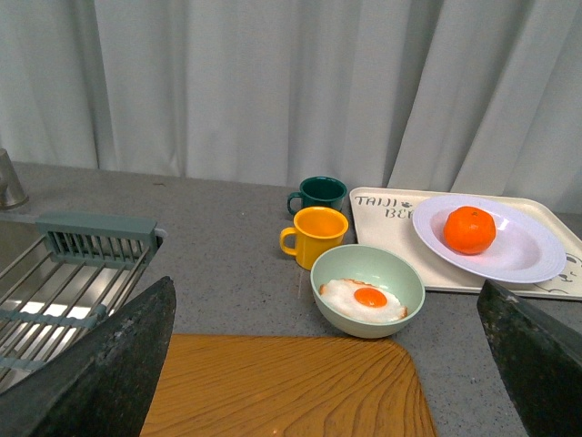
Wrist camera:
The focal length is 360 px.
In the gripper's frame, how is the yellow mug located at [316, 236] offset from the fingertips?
right: 2.6 centimeters, then down: 19.2 centimeters, then forward: 33.6 centimeters

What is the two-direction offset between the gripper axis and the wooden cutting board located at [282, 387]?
left: 1.8 centimeters, then down: 25.4 centimeters

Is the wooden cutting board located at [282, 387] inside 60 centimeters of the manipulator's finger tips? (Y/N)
Y

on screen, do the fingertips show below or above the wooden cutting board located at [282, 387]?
above

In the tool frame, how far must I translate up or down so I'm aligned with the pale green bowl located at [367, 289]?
down: 23.8 centimeters

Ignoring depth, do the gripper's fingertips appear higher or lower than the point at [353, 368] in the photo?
higher

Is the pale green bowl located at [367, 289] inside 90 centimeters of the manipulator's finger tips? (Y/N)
Y

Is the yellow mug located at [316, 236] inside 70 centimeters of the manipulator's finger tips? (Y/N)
Y

